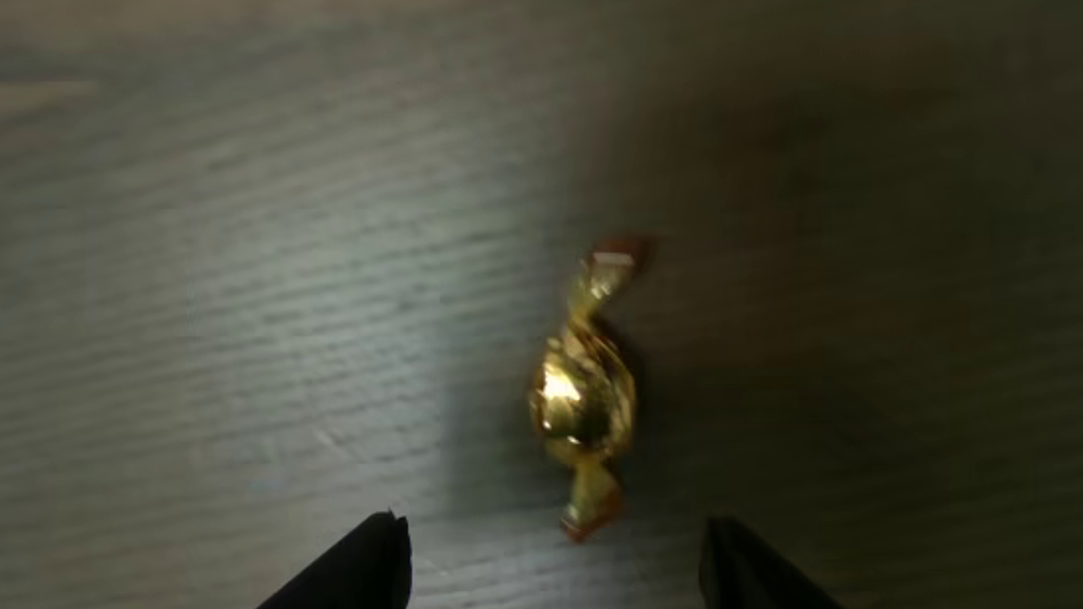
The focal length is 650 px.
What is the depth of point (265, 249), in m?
0.14
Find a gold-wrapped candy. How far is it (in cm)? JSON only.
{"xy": [582, 399], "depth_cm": 12.9}
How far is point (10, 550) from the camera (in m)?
0.14
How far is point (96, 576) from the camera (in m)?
0.14
